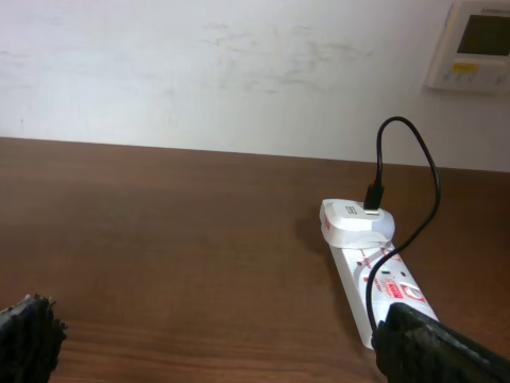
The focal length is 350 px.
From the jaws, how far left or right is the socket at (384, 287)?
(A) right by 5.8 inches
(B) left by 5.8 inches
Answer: A
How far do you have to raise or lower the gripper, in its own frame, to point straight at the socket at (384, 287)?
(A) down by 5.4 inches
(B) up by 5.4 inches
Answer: A
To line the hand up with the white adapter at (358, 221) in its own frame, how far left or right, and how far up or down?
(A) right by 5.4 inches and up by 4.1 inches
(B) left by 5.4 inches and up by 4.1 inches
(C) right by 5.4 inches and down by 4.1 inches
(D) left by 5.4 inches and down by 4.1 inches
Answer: C
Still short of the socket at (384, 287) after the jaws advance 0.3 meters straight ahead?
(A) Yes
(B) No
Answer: B
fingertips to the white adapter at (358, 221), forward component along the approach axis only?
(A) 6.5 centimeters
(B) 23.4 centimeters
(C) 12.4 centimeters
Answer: B
